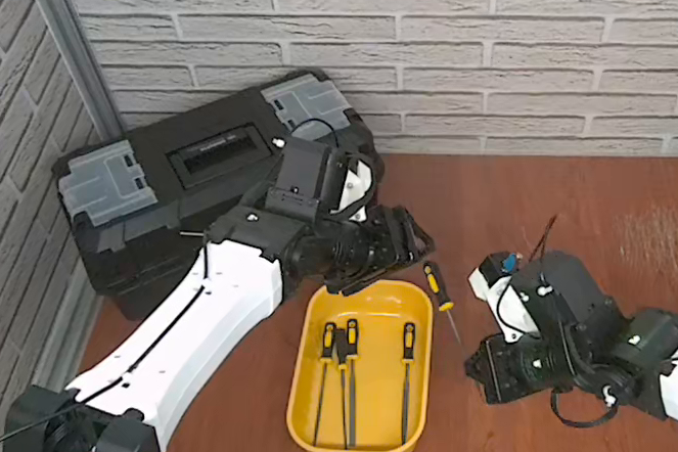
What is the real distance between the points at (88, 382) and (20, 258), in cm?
59.8
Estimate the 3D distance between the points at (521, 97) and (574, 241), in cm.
24.5
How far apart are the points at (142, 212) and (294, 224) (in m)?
0.39
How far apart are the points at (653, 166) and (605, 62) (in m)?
0.20
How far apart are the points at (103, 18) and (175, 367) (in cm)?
76.7
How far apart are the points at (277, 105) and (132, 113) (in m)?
0.31
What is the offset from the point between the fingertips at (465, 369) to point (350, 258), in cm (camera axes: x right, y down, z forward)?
-11.8, -12.8, -9.3
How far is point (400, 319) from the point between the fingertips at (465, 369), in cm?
21.6
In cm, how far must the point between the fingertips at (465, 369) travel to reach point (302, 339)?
23.1
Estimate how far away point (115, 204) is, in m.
0.93
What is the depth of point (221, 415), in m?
0.95
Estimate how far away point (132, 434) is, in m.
0.45
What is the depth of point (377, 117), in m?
1.22
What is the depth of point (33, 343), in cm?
100.3
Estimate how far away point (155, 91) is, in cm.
117.6
